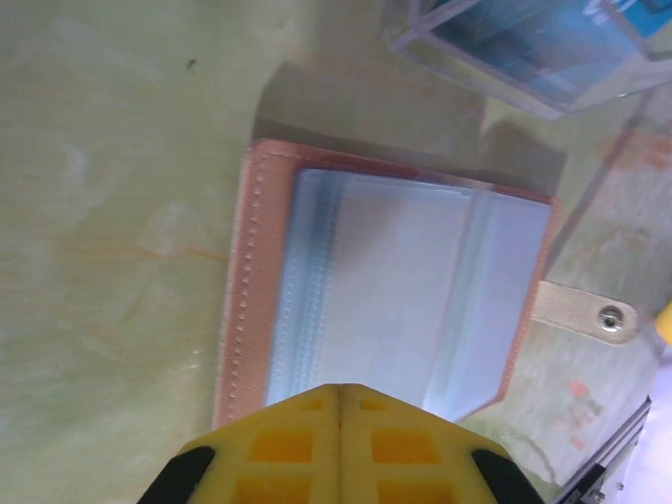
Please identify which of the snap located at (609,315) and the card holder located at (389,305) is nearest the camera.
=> Going with the card holder.
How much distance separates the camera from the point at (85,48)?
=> Looks like 2.7 in.
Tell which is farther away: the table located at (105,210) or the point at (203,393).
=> The point at (203,393) is more distant.
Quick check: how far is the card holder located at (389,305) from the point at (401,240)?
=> ~0.8 in
